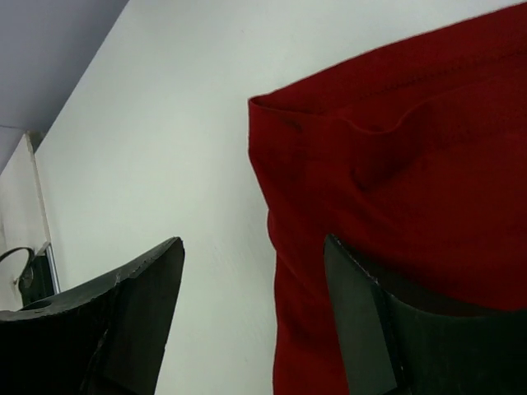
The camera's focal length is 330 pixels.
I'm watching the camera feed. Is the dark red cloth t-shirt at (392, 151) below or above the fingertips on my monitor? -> above
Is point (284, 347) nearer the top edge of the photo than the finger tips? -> no
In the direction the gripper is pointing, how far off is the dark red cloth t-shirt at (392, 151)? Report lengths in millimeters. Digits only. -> 33
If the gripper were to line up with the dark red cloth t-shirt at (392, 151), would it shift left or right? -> right
